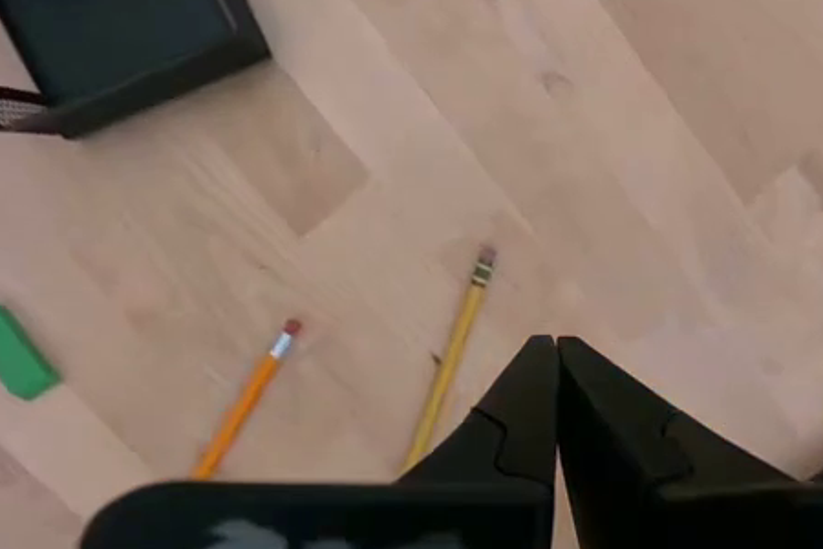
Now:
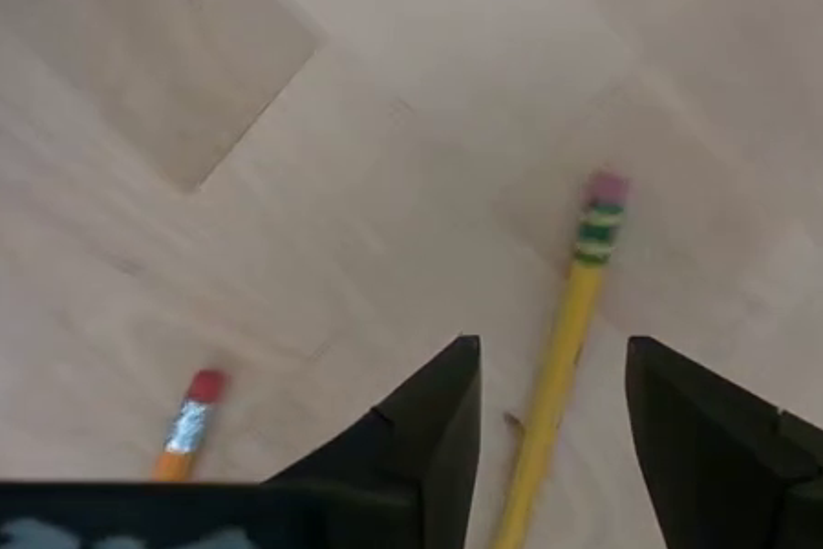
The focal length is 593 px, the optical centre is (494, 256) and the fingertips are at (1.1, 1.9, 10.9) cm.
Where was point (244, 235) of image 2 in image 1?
[322, 259]
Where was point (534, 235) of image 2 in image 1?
[453, 270]
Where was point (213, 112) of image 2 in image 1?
[316, 203]
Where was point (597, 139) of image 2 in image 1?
[484, 230]
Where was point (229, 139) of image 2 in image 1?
[321, 217]
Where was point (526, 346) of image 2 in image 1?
[443, 321]
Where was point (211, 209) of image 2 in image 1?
[309, 246]
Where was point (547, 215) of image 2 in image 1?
[459, 261]
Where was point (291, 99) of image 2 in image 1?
[354, 202]
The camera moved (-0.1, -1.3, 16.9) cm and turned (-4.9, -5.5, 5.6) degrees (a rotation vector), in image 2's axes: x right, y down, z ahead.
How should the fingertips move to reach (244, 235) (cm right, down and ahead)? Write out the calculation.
In image 1: (322, 259)
Lens distortion: small
Corrected for the turn = (322, 259) rotated by (4.9, 5.5, -5.6) degrees = (381, 222)
Shift in x = 381 - 244 = 137 px
Pixels from centre = 381 - 494 = -113 px
Depth = (focal length × move right - pixels from centre × move ahead) / shift = (593 × (-0.1) - (-113) × 16.9) / 137 = (-59.3 - (-1909.7)) / 137 = 1850.4 / 137 = 13.5 cm
Right of the camera = (x - centre x) × depth / focal length = (244 - 494) × 13.5 / 593 = -5.7 cm
Down from the camera = (y - centre y) × depth / focal length = (235 - 256) × 13.5 / 593 = -0.5 cm
Offset = (right, down, depth) - fingertips = (-5.7, -0.5, 13.5) - (1.1, 1.9, 10.9) = (-6.8, -2.4, 2.6) cm
Is that point where the fingertips would close? no
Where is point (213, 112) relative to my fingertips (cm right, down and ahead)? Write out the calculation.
In image 1: (316, 203)
Lens distortion: small
Corrected for the turn = (316, 203) rotated by (4.9, 5.5, -5.6) degrees = (368, 168)
Shift in x = 368 - 213 = 155 px
Pixels from centre = 368 - 494 = -126 px
Depth = (focal length × move right - pixels from centre × move ahead) / shift = (593 × (-0.1) - (-126) × 16.9) / 155 = (-59.3 - (-2129.4)) / 155 = 2070.1 / 155 = 13.4 cm
Right of the camera = (x - centre x) × depth / focal length = (213 - 494) × 13.4 / 593 = -6.3 cm
Down from the camera = (y - centre y) × depth / focal length = (112 - 256) × 13.4 / 593 = -3.3 cm
Offset = (right, down, depth) - fingertips = (-6.3, -3.3, 13.4) - (1.1, 1.9, 10.9) = (-7.4, -5.2, 2.5) cm
Is that point where the fingertips would close? no
